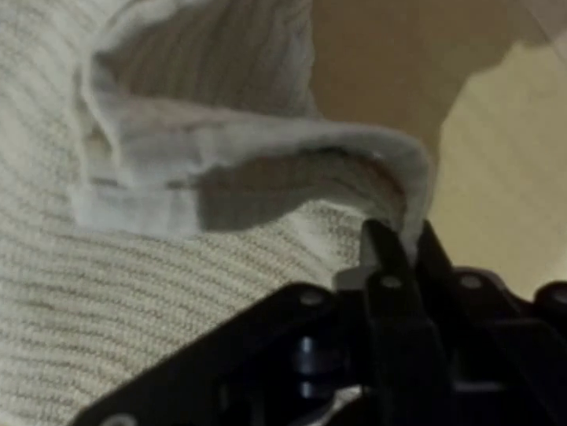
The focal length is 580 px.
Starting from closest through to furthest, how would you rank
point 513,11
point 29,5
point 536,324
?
point 536,324
point 29,5
point 513,11

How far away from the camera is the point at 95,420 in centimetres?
8.8

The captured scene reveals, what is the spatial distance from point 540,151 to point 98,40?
0.598 ft

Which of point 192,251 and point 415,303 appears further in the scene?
point 192,251

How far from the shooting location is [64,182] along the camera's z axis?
0.554 ft

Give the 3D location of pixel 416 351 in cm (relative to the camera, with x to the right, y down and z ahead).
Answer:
(2.2, 2.3, 9.6)

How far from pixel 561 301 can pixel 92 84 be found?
126 mm

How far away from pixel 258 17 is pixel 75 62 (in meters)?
0.051

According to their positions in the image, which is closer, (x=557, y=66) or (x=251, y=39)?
(x=251, y=39)

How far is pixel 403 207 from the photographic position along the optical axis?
16.5cm

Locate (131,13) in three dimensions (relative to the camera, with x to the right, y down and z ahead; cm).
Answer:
(-4.0, -5.2, 15.1)

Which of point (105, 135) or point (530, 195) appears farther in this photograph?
point (530, 195)

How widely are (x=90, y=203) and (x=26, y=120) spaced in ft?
0.097

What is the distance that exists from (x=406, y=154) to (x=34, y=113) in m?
0.105

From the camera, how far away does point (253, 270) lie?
7.10 inches

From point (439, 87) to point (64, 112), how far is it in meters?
0.132

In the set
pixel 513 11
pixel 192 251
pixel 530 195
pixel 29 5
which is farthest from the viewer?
pixel 530 195

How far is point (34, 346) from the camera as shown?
0.179m

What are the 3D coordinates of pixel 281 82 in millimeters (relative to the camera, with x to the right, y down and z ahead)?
(-1, -38, 167)

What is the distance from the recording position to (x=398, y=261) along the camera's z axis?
0.140 meters

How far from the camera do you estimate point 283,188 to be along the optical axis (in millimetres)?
170

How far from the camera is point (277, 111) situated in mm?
170

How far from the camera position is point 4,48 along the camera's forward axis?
0.156 metres
